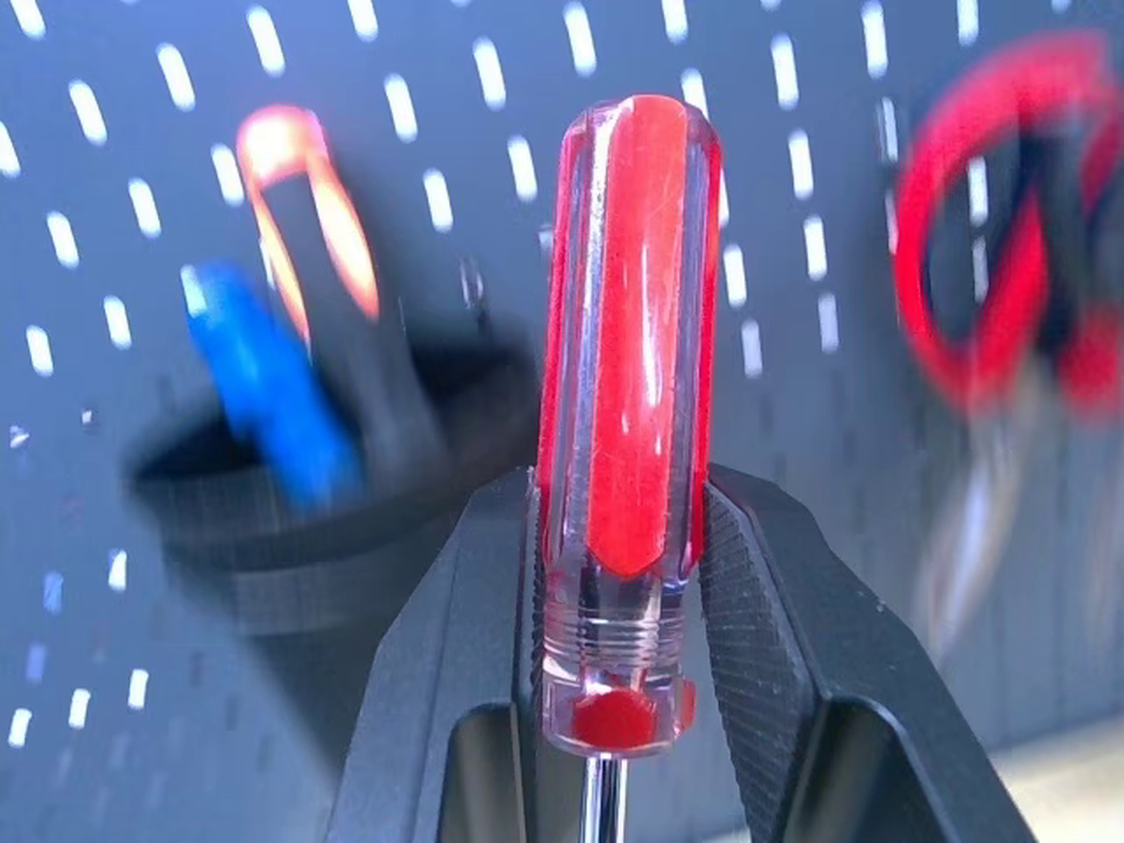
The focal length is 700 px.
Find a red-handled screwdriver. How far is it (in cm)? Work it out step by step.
Location: (634, 264)
Edges: (538, 463), (705, 473)
Size in pixels = sqrt((705 - 538)**2 + (473 - 463)**2) = 167 px
True size ~ 2.3 cm
Distance = focal length * true size / size in pixels = 700 * 2.3 / 167 = 9.6 cm
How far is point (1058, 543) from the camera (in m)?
0.223
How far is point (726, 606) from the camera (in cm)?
8.4
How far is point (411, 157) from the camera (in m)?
0.183
